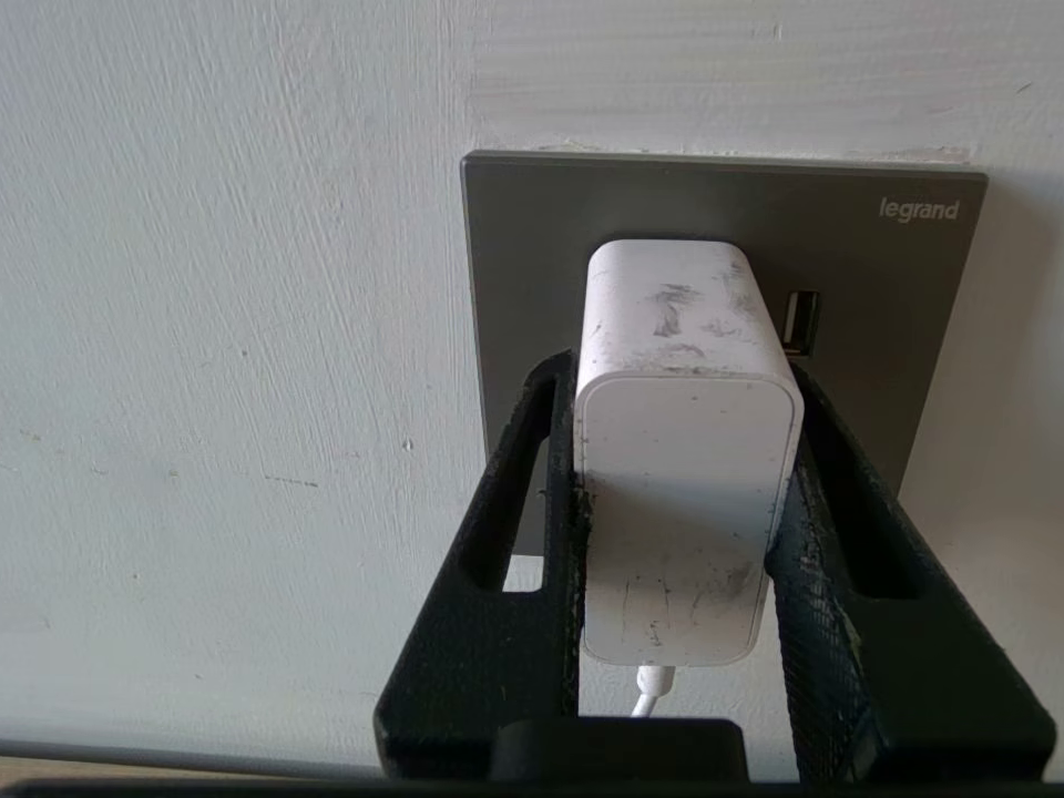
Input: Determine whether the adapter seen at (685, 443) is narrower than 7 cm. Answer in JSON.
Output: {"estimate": true}
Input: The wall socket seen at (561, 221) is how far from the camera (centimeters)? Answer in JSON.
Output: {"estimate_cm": 13.1}
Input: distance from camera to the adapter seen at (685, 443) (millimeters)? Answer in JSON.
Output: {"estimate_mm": 97}
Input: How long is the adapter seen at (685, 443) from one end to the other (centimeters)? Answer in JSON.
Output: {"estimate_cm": 7.2}
